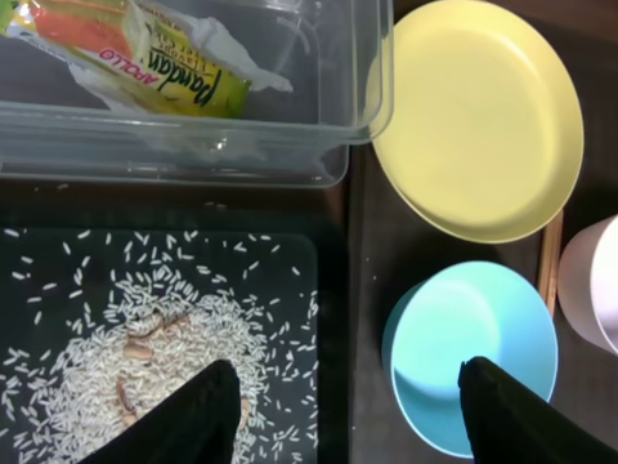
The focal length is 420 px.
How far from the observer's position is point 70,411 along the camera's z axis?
24.5cm

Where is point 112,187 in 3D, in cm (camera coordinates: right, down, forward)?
(-11.5, -2.6, 25.8)

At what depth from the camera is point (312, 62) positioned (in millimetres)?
295

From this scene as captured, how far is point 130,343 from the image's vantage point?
254 millimetres

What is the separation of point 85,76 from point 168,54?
0.170 ft

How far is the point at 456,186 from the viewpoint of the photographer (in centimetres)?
30.9

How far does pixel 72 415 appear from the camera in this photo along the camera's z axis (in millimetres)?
245

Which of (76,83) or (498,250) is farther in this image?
(498,250)

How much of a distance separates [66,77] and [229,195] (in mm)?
117

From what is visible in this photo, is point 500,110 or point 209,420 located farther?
point 500,110

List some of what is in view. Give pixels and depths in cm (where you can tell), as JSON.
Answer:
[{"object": "snack wrapper", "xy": [137, 58], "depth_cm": 23.0}, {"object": "light blue bowl", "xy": [471, 348]}]

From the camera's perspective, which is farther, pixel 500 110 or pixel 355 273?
pixel 500 110

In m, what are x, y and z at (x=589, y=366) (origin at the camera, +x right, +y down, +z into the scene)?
(0.231, 0.111, 0.324)

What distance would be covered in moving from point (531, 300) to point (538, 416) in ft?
0.819

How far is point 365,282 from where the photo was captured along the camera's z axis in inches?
11.38

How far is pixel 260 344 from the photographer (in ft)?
0.887

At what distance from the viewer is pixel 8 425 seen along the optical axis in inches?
9.40

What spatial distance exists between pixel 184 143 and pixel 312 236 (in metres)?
0.095
